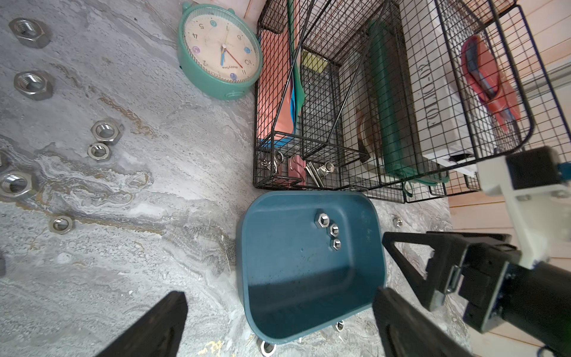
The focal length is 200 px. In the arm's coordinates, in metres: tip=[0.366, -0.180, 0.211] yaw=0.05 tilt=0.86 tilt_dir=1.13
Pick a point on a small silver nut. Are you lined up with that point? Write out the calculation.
Small silver nut: at (60, 226)
Spot straight below the gripper: (208, 261)
Offset right in the image ≈ -0.147 m
Offset up in the image ≈ 0.038 m
Image right, in the arm's axes = (cos(yaw), sin(yaw)) = (cos(0.05), sin(0.05)) = (0.999, 0.050)
Image up, in the arm's axes = (-sin(yaw), cos(yaw)) = (-0.050, 0.999)
Move = offset right × image right + offset up × image up = -0.147 × (0.999, 0.050) + 0.038 × (-0.050, 0.999) = (-0.149, 0.031) m
New position = tip + move = (0.366, -0.180) + (-0.149, 0.031) = (0.217, -0.149) m
Distance to move = √((-0.149)² + 0.031²) = 0.152 m
Lined up (within 0.02 m)? 0.152 ≥ 0.02, so no
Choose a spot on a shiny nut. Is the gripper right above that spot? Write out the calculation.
Shiny nut: at (106, 131)
Spot straight below the gripper: (208, 261)
Offset right in the image ≈ -0.128 m
Offset up in the image ≈ 0.141 m
Image right, in the arm's axes = (cos(yaw), sin(yaw)) = (cos(0.05), sin(0.05)) = (0.999, 0.050)
Image up, in the arm's axes = (-sin(yaw), cos(yaw)) = (-0.050, 0.999)
Move = offset right × image right + offset up × image up = -0.128 × (0.999, 0.050) + 0.141 × (-0.050, 0.999) = (-0.135, 0.134) m
New position = tip + move = (0.366, -0.180) + (-0.135, 0.134) = (0.231, -0.046) m
Distance to move = √((-0.135)² + 0.134²) = 0.190 m
Lined up (within 0.02 m)? 0.190 ≥ 0.02, so no
